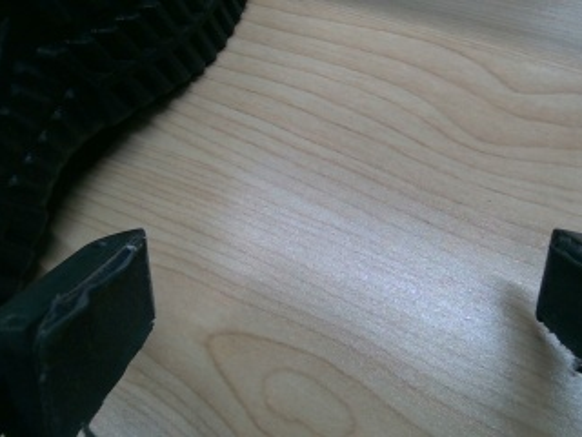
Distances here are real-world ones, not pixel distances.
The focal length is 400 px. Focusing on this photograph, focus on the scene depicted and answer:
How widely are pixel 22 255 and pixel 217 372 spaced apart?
6.6 cm

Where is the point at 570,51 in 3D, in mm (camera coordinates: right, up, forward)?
(99, 59, 135)

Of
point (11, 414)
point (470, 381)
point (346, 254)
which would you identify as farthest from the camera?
point (346, 254)

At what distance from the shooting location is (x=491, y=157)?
0.122 meters

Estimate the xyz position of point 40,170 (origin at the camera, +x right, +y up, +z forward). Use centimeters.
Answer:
(-7.4, 1.4, 12.0)

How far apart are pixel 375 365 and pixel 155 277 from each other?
70 mm

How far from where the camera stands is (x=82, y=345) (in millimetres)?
63

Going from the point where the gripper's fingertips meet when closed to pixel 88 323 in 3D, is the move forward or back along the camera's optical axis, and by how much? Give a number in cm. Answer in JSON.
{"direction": "back", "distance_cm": 4.8}

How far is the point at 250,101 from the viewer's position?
0.497 ft

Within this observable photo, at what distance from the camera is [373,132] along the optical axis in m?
0.134

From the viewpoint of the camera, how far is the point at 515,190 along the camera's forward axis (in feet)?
0.378

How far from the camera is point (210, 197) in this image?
0.439 feet

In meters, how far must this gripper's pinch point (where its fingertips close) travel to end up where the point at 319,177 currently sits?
0.027

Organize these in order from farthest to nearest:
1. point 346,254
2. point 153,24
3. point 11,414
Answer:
point 153,24 > point 346,254 > point 11,414

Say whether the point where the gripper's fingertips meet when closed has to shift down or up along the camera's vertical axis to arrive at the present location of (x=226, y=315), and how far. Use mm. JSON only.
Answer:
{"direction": "down", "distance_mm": 21}

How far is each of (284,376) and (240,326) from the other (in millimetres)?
18

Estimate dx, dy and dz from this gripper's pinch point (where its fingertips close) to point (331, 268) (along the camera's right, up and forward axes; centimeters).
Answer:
(-0.2, -0.8, 0.3)

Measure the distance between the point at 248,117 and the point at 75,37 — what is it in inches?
2.29

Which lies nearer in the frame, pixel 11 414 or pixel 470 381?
pixel 11 414

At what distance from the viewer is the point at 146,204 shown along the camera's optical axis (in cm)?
13.7

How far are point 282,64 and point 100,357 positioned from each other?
12.6 centimetres

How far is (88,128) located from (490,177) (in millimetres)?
129

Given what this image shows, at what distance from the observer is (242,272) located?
119mm

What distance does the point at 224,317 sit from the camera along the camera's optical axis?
11.4 cm

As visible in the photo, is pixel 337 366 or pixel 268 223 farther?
pixel 268 223

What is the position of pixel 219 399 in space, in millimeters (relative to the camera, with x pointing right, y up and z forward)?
(-19, -47, 104)
